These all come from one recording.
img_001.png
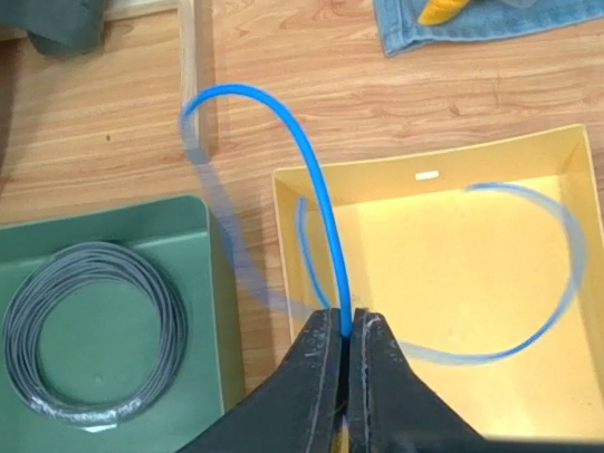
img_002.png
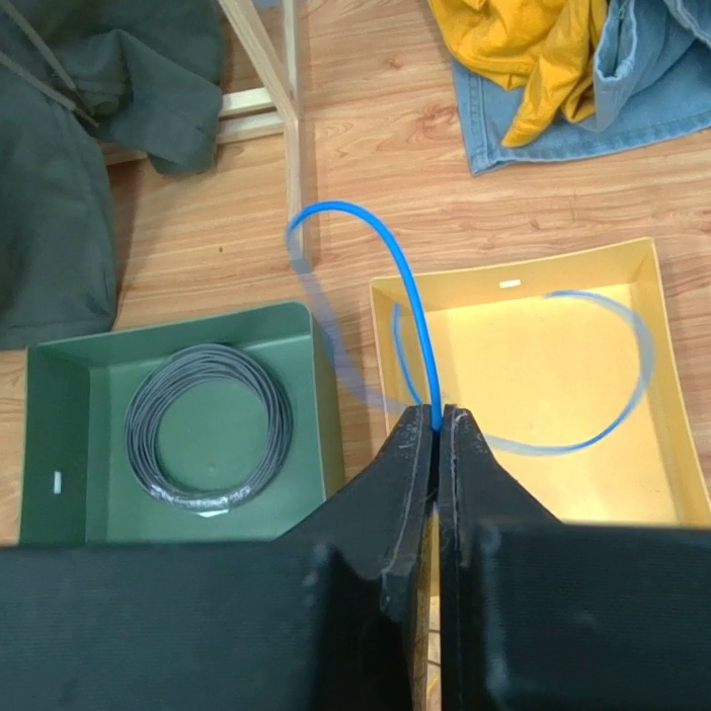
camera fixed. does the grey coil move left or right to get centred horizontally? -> right
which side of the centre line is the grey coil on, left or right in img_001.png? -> left
